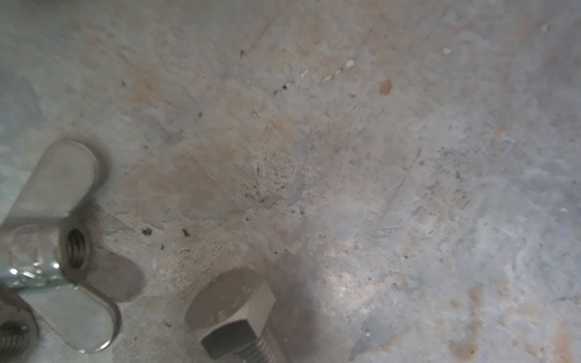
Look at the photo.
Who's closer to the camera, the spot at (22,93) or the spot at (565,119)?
The spot at (22,93)
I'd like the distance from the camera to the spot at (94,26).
About 3.1 inches
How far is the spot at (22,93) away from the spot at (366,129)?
About 3.8 inches
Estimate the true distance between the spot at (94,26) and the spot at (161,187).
About 1.7 inches
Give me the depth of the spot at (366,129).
About 3.6 inches
